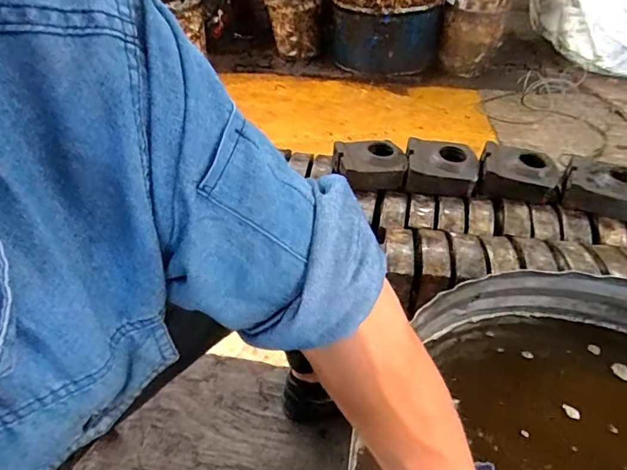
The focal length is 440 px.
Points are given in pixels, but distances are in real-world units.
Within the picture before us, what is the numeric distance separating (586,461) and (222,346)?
29.08 inches

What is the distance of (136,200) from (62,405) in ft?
0.446

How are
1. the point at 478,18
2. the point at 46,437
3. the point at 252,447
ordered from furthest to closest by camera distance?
the point at 478,18 > the point at 252,447 > the point at 46,437

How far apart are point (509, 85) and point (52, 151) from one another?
8.093 ft

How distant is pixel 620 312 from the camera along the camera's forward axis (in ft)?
2.168

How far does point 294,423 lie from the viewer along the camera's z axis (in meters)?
0.887

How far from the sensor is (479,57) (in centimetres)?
229.4

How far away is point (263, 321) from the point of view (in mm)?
298

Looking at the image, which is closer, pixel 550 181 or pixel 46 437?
pixel 46 437

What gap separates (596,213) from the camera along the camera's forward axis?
115.1cm

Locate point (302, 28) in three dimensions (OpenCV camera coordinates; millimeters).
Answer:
(-62, -1184, 2509)

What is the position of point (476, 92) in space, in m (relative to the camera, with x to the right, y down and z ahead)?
(0.838, -0.734, 2.265)

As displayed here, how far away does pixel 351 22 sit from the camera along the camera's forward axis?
2.353m

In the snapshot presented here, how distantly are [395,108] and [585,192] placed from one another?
1106 mm

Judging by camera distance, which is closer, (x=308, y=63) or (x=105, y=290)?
(x=105, y=290)

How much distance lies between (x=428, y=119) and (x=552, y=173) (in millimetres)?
902

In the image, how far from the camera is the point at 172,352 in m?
0.300

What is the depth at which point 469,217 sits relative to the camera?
1184 mm

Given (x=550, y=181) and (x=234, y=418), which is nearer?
(x=234, y=418)

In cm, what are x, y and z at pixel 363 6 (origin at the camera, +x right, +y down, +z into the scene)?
(24.7, -114.2, 219.1)

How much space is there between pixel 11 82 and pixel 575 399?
26.80 inches

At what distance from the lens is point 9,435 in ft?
0.811

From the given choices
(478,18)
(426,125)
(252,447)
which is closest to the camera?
(252,447)
